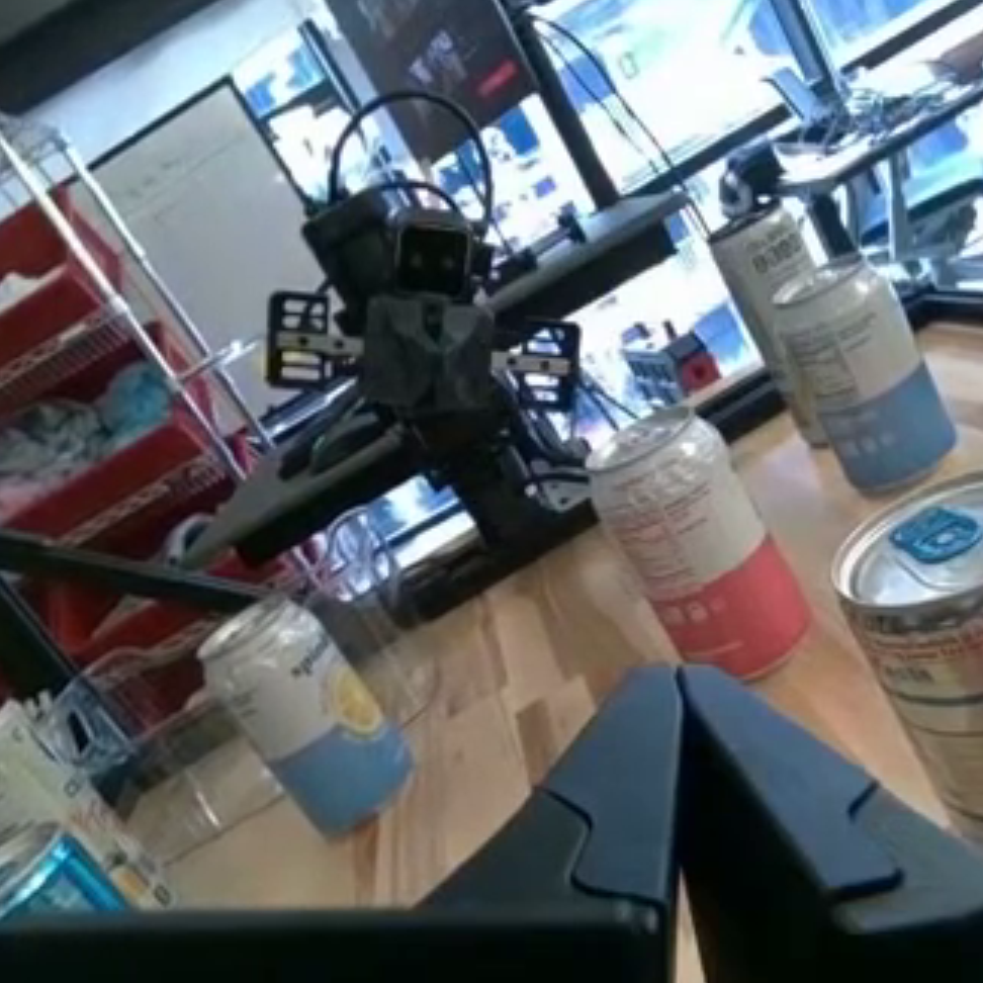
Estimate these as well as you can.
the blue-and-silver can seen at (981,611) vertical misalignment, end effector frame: 2.5 cm down
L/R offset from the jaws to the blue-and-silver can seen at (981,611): 6.4 cm to the right
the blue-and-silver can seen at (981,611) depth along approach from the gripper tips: 7.8 cm
